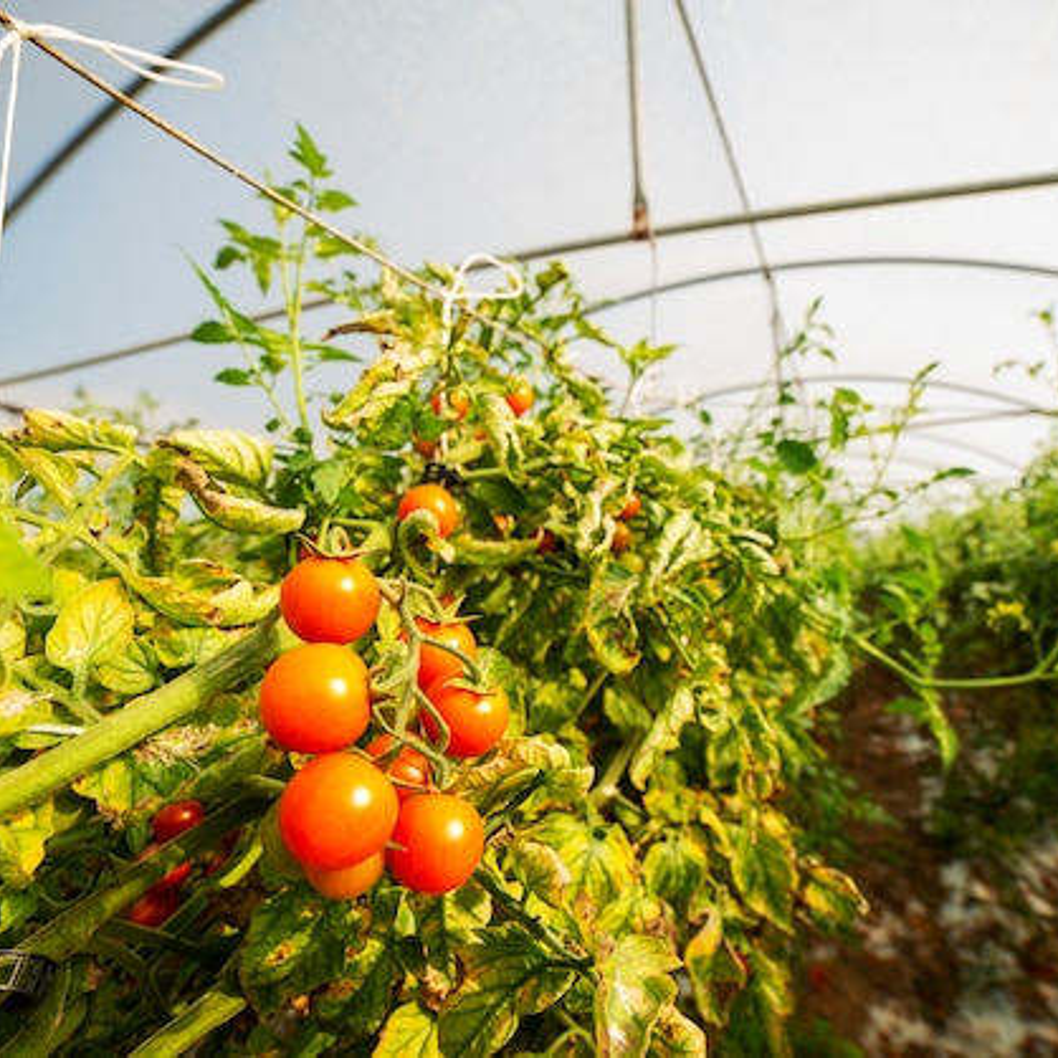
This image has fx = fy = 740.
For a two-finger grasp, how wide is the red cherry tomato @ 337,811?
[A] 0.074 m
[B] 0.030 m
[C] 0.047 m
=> B
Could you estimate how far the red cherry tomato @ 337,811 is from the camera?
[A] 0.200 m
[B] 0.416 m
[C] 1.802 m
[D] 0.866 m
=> A
